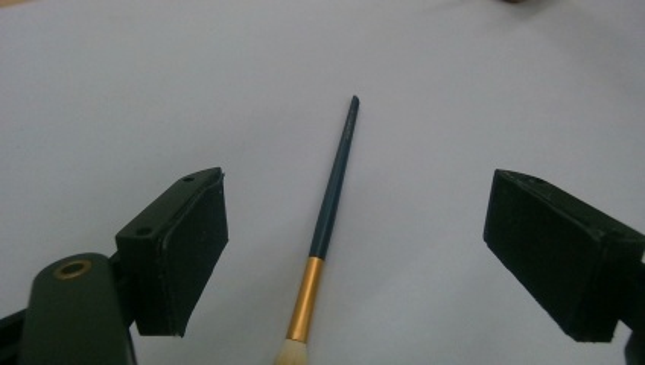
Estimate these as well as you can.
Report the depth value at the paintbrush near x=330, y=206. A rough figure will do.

6 inches

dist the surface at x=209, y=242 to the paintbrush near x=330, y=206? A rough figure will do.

3 inches

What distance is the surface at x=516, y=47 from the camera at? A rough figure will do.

11 inches

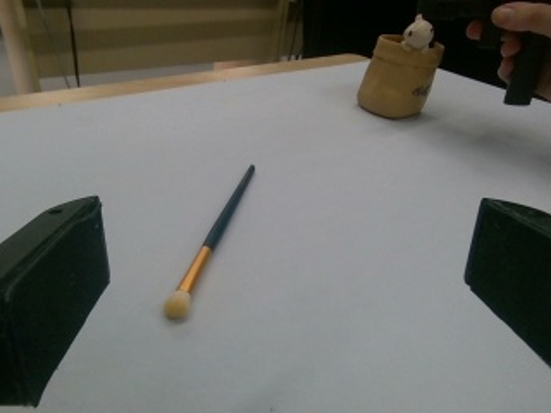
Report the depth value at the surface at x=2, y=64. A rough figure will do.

92 inches

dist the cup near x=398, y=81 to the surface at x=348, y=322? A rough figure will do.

12 inches

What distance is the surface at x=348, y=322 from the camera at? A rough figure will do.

8 inches

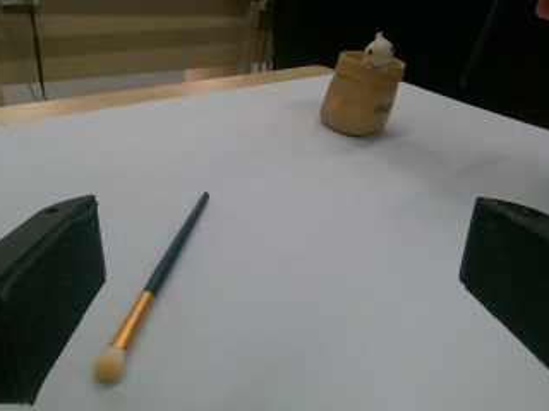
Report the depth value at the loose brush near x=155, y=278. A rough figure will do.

8 inches

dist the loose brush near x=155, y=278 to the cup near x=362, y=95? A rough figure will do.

12 inches

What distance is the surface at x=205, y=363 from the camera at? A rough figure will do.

7 inches

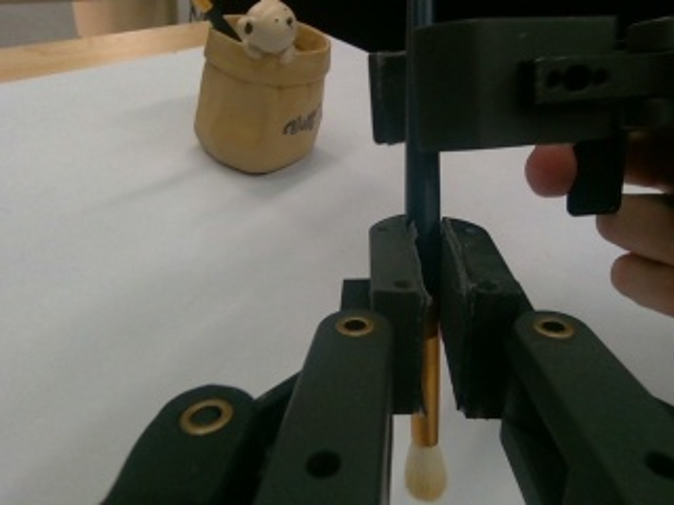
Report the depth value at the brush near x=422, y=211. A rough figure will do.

4 inches

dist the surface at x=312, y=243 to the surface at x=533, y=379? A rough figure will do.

8 inches

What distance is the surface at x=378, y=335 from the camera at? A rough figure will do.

3 inches

